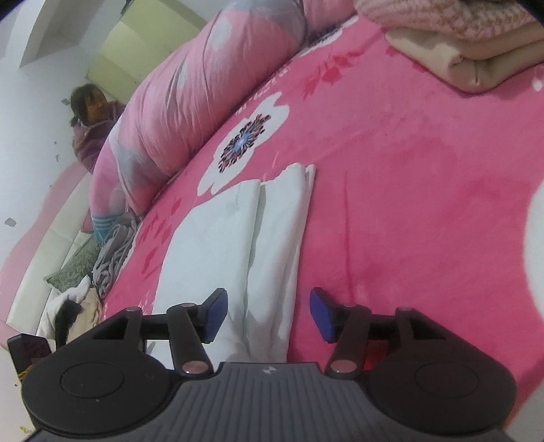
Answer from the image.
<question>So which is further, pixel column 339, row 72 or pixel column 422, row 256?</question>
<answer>pixel column 339, row 72</answer>
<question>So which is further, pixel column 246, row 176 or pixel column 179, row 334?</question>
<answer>pixel column 246, row 176</answer>
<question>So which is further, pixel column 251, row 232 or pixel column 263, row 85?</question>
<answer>pixel column 263, row 85</answer>
